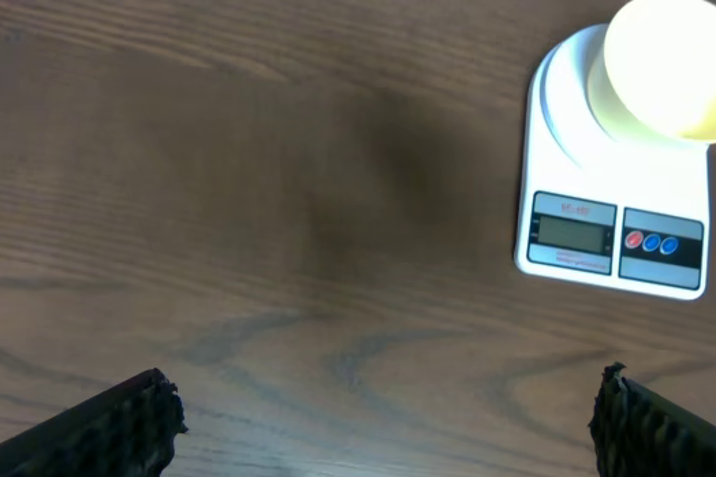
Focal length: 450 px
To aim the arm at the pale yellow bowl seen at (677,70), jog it 223 mm to the right and 45 mm up.
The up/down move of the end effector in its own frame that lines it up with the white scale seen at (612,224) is 61 mm down.
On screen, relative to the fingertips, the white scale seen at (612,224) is higher.
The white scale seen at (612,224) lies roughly 300 mm from the fingertips.
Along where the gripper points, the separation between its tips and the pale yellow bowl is 298 mm.
